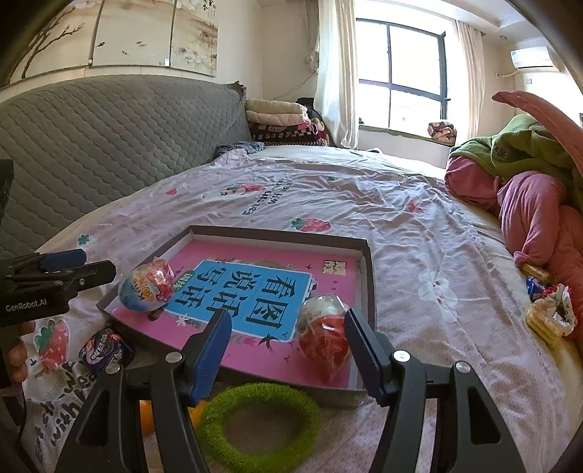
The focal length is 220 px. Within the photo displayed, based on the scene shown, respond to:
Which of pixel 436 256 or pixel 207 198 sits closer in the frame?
pixel 436 256

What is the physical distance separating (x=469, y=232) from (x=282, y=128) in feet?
5.574

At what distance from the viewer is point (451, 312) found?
0.221 m

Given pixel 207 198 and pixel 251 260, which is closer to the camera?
pixel 251 260

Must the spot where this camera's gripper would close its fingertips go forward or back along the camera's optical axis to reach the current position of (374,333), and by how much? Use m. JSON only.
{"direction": "back", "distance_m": 0.038}

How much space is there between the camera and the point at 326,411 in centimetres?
14.2

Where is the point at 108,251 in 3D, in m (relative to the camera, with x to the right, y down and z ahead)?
(-0.360, -0.006, 0.339)

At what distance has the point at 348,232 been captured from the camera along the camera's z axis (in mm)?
407

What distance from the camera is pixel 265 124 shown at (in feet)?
5.433

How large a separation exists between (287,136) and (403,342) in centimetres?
186.2

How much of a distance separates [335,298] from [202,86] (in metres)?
1.516

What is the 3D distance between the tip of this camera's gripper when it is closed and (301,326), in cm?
5.1

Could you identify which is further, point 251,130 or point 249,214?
point 251,130

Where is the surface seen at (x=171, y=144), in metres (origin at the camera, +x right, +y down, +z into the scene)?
(-0.584, -0.544, 0.898)

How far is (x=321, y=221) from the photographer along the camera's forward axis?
17.41 inches

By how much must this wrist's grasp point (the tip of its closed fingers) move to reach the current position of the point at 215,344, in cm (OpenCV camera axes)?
(-3.4, 0.3, -3.9)

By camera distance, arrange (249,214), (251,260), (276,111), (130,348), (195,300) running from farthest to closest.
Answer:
(276,111) → (249,214) → (251,260) → (195,300) → (130,348)

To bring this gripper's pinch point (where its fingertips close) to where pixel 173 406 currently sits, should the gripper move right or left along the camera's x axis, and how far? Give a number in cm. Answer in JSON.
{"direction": "left", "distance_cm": 3.6}

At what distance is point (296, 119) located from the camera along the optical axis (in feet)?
5.258

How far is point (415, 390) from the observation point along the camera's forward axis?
0.054 m

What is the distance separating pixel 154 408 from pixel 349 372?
6.33 inches

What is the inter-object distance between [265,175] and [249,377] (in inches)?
26.68

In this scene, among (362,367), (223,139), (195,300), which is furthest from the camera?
(223,139)

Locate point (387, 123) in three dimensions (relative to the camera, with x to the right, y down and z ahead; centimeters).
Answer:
(143.5, -192.7, 264.1)

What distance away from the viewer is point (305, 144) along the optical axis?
1.720m

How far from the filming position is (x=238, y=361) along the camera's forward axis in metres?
0.182

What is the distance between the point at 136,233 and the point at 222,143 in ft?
3.781
